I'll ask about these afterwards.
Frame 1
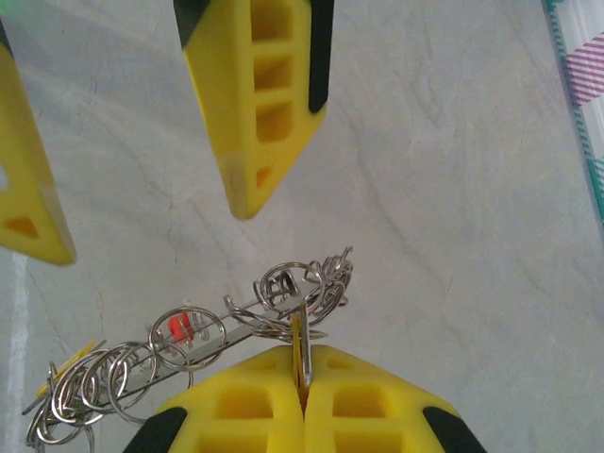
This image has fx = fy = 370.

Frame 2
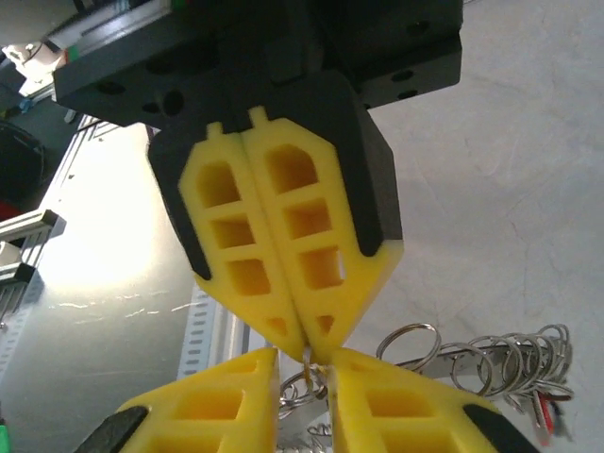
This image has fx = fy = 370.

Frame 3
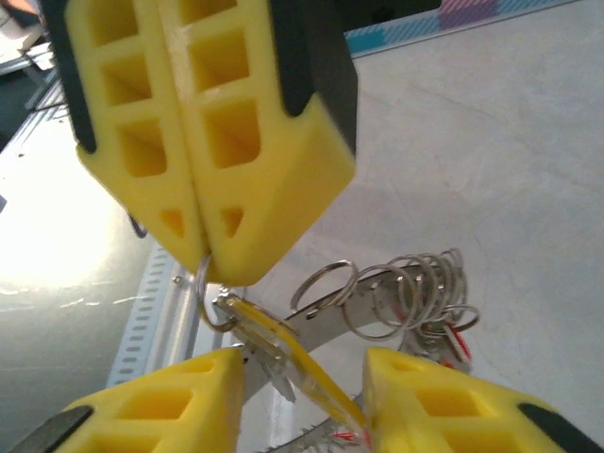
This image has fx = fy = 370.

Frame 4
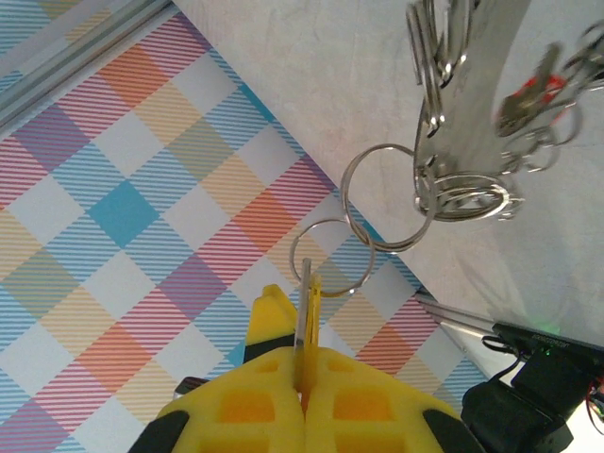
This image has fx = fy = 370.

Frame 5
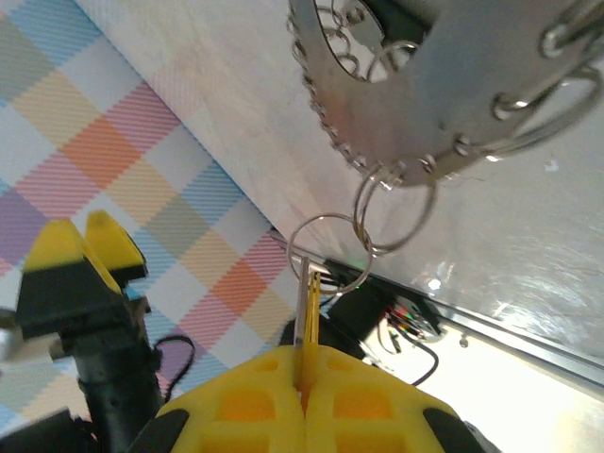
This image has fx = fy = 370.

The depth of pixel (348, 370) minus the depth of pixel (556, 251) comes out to -0.12 m.
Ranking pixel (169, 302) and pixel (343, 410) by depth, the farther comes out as pixel (169, 302).
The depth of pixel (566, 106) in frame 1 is 0.54 m.
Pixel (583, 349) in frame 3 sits 0.26 m from the camera.
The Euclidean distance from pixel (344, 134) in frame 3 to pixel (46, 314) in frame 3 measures 0.50 m.
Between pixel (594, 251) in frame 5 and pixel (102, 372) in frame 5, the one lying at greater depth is pixel (102, 372) in frame 5.
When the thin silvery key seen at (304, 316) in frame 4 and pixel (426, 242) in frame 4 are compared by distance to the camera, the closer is the thin silvery key seen at (304, 316) in frame 4.
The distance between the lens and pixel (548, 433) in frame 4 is 0.37 m.
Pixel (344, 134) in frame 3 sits 0.07 m from the camera.
